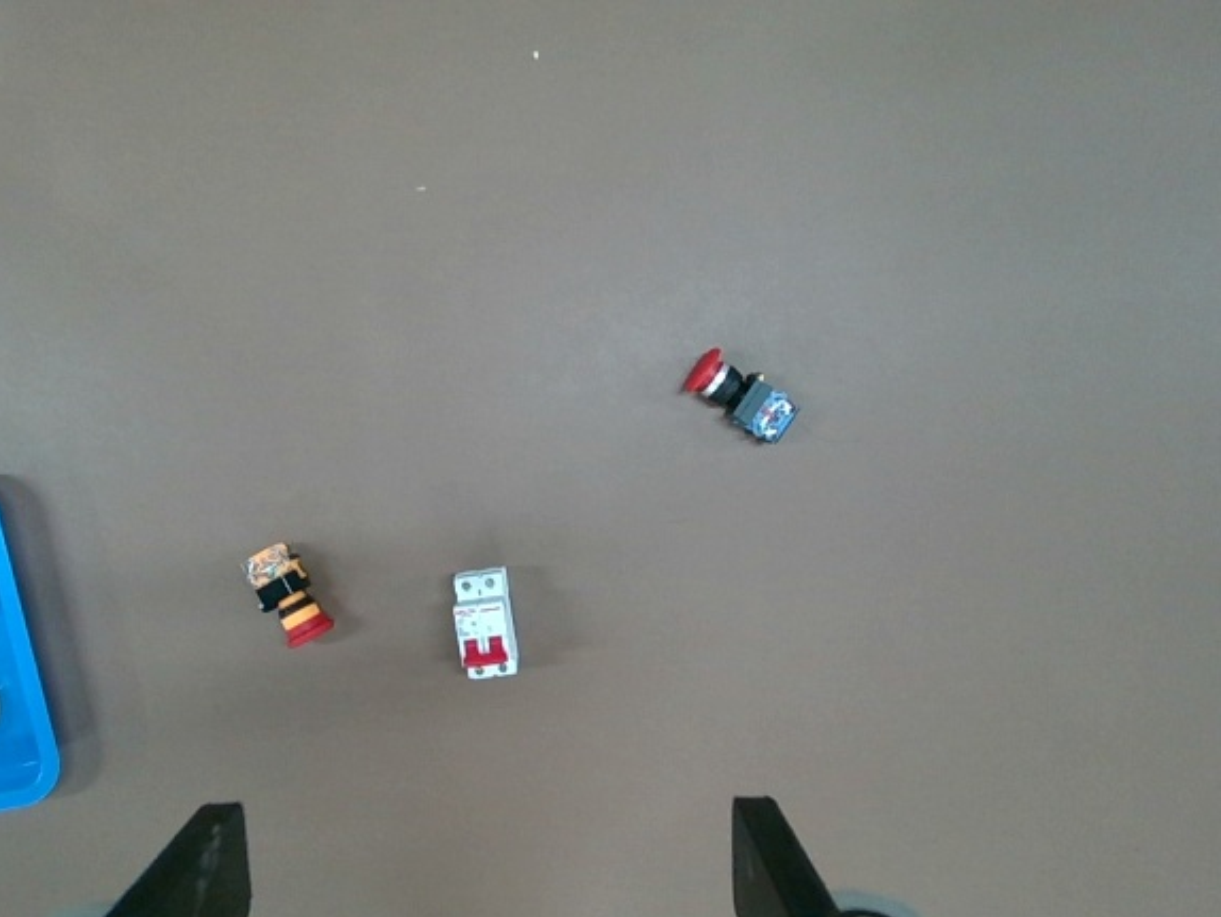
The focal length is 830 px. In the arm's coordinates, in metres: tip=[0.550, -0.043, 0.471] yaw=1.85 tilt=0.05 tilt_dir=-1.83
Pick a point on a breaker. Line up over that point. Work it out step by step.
Breaker: pixel (483, 626)
Where the gripper would land: (553, 536)
Error right in the image ≈ -0.049 m
Error up in the image ≈ -0.057 m
Image right, in the arm's axes = (cos(yaw), sin(yaw)) = (cos(1.85), sin(1.85)) = (-0.276, 0.961)
Image up, in the arm's axes = (-sin(yaw), cos(yaw)) = (-0.961, -0.276)
Move = error right · image right + error up · image up = -0.049 · (-0.276, 0.961) + (-0.057) · (-0.961, -0.276) = (0.068, -0.031) m
New position = tip + move = (0.550, -0.043) + (0.068, -0.031) = (0.618, -0.074) m
Distance to move = √(0.068² + (-0.031)²) = 0.075 m
Lined up before moving (within 0.02 m)? 0.075 ≥ 0.02, so no
